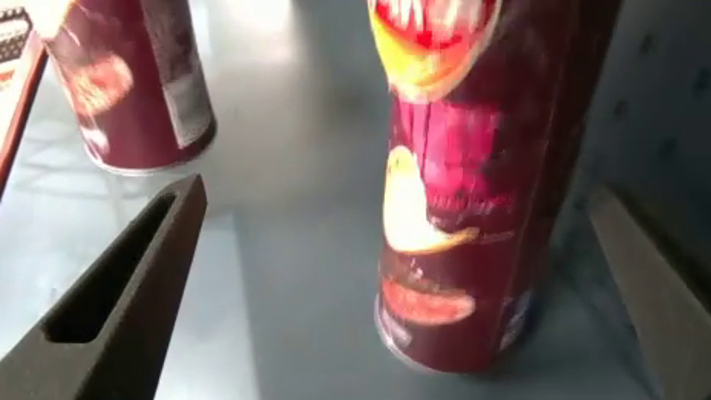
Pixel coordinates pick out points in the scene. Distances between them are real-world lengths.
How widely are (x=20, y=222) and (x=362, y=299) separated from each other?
0.692 feet

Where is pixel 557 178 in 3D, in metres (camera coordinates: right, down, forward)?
(0.058, -0.006, 0.144)

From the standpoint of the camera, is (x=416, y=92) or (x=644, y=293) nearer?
(x=644, y=293)

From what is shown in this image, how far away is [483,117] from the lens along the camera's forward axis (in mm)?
123

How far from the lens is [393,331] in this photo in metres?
0.217

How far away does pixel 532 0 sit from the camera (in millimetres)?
101

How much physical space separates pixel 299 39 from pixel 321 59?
0.042m

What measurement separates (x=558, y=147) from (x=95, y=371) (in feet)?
0.387

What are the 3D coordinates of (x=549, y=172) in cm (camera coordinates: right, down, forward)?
(5.5, -0.8, 14.0)

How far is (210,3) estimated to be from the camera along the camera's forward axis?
0.513 m

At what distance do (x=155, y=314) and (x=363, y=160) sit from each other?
0.826 feet

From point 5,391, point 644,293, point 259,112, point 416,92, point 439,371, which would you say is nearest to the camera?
point 5,391

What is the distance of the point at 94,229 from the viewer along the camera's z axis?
298mm

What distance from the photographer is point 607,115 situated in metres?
0.196

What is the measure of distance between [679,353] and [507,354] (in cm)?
14.8

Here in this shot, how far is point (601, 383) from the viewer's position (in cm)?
21.3

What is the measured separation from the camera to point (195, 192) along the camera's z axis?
116mm

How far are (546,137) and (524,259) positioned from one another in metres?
0.053

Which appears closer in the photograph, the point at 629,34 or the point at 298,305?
the point at 629,34

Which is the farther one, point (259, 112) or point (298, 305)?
point (259, 112)

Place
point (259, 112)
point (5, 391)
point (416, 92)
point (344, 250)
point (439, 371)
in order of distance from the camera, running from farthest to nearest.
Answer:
1. point (259, 112)
2. point (344, 250)
3. point (439, 371)
4. point (416, 92)
5. point (5, 391)

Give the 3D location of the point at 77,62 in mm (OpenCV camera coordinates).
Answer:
(-117, -58, 212)

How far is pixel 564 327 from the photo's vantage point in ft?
0.766
